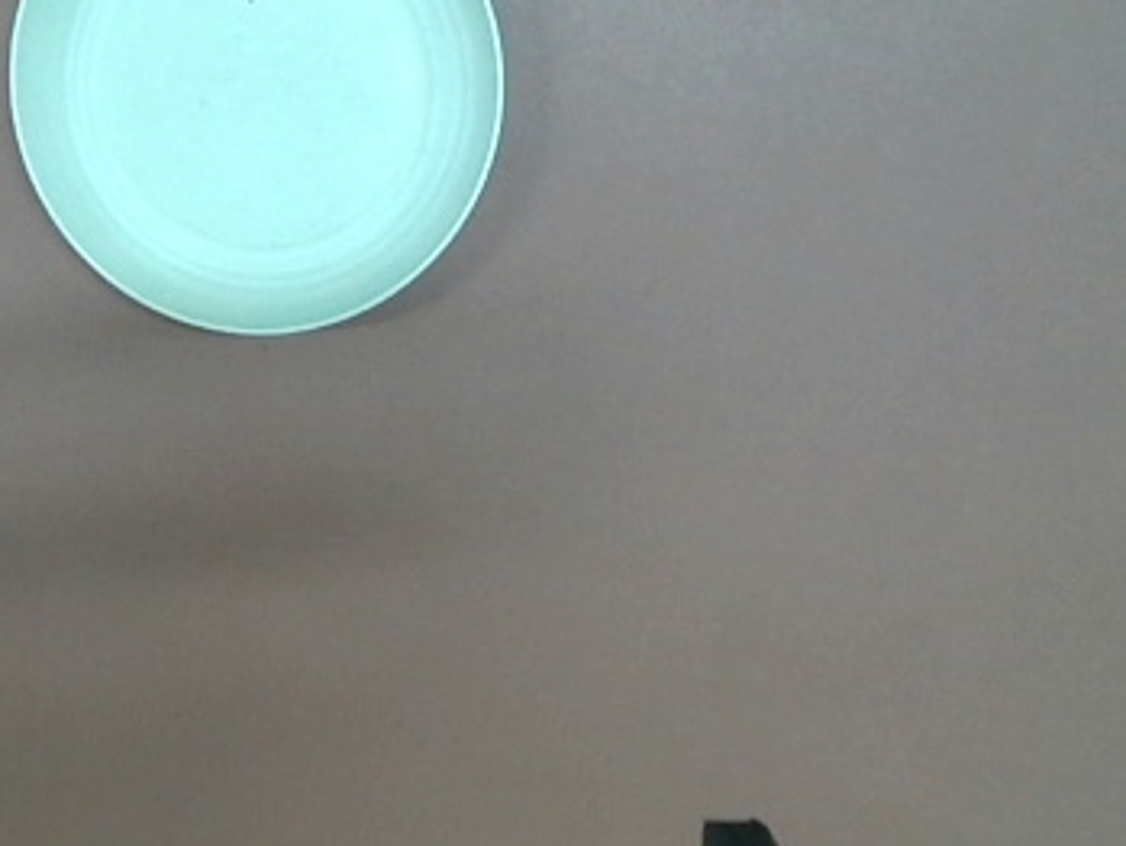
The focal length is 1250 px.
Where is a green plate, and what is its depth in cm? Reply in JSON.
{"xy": [259, 75], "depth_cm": 58.3}
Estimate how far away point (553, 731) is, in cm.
65.2
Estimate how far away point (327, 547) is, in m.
0.635
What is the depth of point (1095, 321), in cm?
59.7
